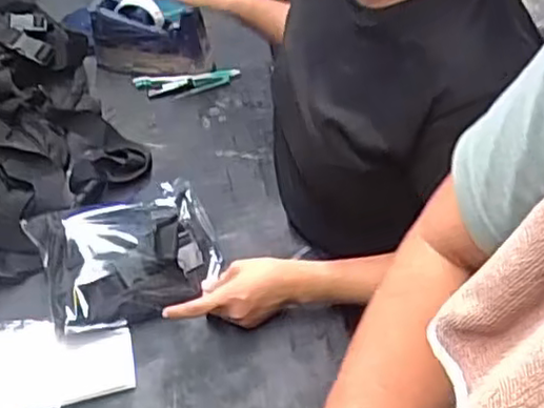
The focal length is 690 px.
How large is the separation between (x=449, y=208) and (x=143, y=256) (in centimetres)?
45.0

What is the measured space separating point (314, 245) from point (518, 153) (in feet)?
1.746

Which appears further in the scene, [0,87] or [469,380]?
[0,87]

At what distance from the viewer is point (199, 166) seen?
97.3 cm

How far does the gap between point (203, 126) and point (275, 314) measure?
386 millimetres

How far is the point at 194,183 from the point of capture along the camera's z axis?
36.73 inches

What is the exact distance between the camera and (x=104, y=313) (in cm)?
76.9

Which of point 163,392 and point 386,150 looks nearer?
point 386,150

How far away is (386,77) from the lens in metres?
0.641

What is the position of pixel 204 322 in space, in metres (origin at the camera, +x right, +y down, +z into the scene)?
(-0.077, 0.135, 0.786)

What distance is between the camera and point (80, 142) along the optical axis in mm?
1017

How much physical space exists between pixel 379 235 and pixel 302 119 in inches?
8.15

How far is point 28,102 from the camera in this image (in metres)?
0.987

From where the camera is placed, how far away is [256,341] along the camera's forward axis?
0.783 meters

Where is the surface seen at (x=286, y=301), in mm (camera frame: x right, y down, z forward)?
(16, 109, 782)

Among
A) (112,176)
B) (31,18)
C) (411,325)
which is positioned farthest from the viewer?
(31,18)

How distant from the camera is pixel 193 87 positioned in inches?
44.69

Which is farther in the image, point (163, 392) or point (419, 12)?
point (163, 392)

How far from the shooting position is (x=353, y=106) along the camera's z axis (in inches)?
27.49

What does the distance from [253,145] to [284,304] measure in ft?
1.040

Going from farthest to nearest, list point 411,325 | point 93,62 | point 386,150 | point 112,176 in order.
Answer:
point 93,62 → point 112,176 → point 386,150 → point 411,325

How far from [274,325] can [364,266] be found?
0.122 metres

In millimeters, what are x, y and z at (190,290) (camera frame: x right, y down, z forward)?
(-98, 104, 824)
